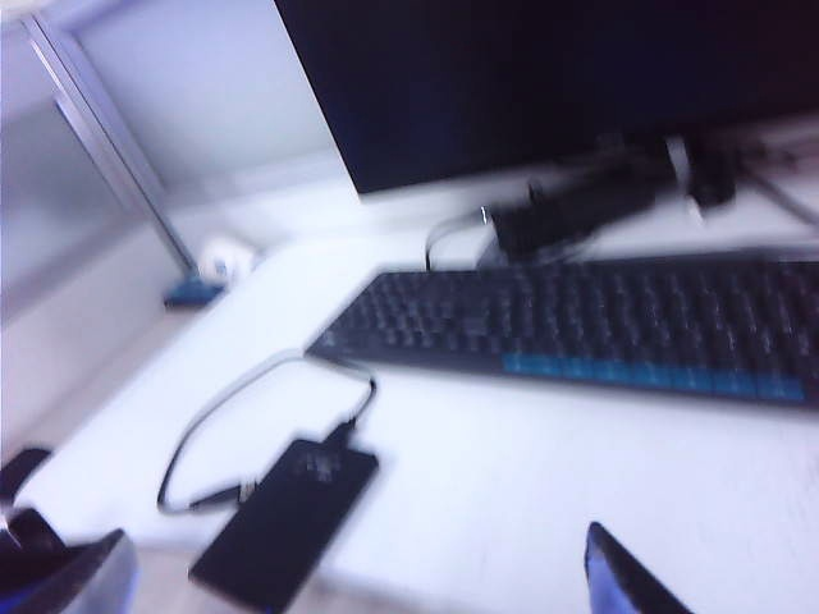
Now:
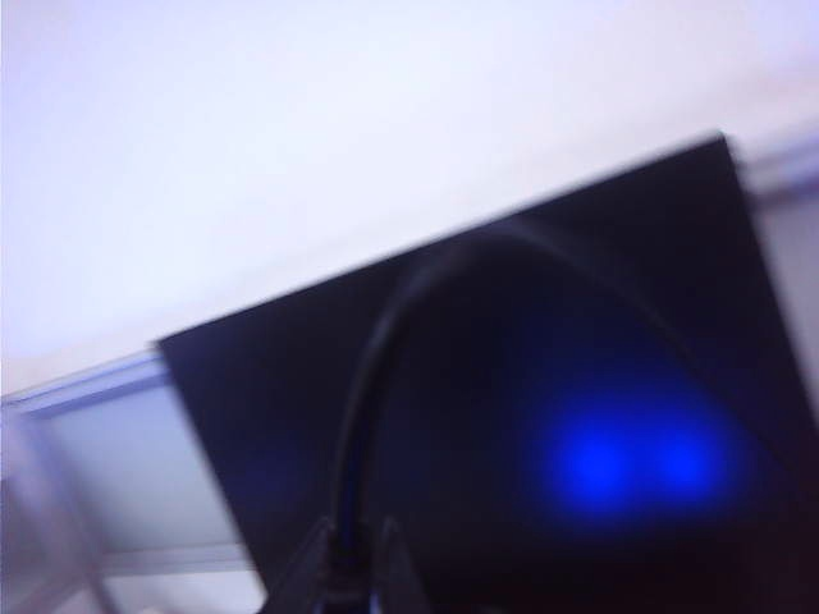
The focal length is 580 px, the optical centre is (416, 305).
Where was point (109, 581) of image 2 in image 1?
[173, 214]
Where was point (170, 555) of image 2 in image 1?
[234, 180]
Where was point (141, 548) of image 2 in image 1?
[201, 178]
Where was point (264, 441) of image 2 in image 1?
out of view
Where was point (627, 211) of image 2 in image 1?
out of view
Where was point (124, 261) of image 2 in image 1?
out of view
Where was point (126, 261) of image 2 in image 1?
out of view
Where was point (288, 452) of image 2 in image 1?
out of view
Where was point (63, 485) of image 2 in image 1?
[108, 113]
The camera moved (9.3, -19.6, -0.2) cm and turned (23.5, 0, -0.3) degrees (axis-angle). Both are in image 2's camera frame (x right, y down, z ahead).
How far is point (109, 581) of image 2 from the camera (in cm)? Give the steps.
Same point in image 1: (173, 214)
Lens distortion: small
Without the rotation = (173, 214) rotated by (-23.5, 0, 0.3) degrees = (168, 455)
Disparity in y = 455 − 581 = -126 px
Pixels from centre = 455 − 305 = 150 px
Depth = (focal length × move down − pixels from centre × move ahead) / disparity = (580 × (-19.6) − 150 × (-0.2)) / (-126) = (-11368 − (-30)) / (-126) = -11338 / (-126) = 90.0 cm
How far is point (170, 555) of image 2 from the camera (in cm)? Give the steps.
Same point in image 1: (234, 180)
Lens distortion: small
Without the rotation = (234, 180) rotated by (-23.5, 0, 0.3) degrees = (235, 420)
Disparity in y = 420 − 555 = -135 px
Pixels from centre = 420 − 305 = 115 px
Depth = (focal length × move down − pixels from centre × move ahead) / disparity = (580 × (-19.6) − 115 × (-0.2)) / (-135) = (-11368 − (-23)) / (-135) = -11345 / (-135) = 84.0 cm
